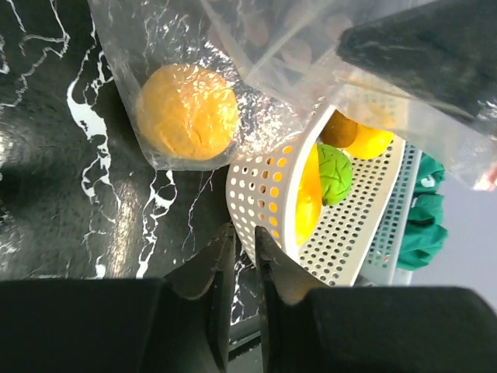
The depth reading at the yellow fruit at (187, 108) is 7 inches.
